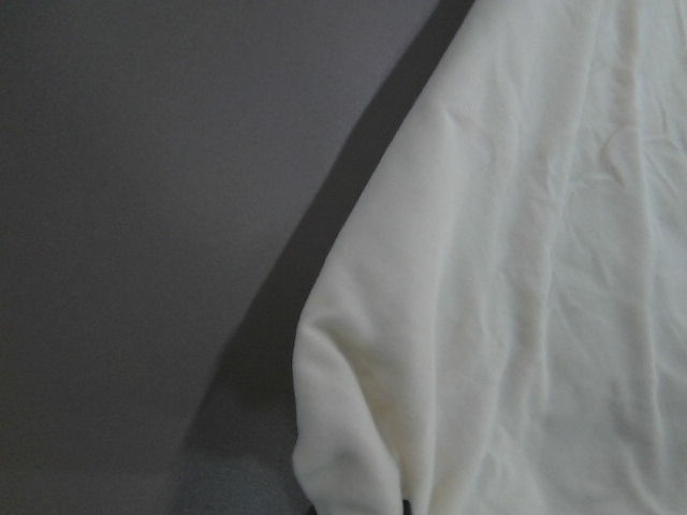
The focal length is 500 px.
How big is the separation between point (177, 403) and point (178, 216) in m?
0.057

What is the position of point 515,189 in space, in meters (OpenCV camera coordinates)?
(0.067, -0.028, 0.196)

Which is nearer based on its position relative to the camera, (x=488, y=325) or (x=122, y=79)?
(x=122, y=79)

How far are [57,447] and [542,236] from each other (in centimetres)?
18.2

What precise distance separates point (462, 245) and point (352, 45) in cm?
8.1

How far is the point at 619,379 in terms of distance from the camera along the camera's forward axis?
21.8 cm

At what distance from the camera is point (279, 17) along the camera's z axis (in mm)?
164

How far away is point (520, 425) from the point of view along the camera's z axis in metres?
0.195

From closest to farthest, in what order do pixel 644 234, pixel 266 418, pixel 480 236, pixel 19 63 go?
pixel 19 63 → pixel 266 418 → pixel 480 236 → pixel 644 234

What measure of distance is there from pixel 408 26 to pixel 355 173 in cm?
5.9

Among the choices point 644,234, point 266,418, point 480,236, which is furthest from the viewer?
point 644,234

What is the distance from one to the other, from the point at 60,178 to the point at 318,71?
87mm

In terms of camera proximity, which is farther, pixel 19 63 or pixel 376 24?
pixel 376 24

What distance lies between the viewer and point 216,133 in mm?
156

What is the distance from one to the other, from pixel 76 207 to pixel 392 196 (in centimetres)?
9.5

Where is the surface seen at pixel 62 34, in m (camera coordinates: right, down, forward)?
(-0.079, -0.064, 0.140)

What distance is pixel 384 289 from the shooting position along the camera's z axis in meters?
0.154

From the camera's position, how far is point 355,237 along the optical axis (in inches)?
6.25

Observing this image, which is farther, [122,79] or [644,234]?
[644,234]

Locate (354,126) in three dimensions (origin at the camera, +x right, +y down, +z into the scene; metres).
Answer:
(0.004, -0.047, 0.175)

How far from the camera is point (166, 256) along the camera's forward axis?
15.1 cm

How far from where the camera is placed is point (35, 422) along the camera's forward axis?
0.450 feet

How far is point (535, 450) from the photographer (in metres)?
0.198
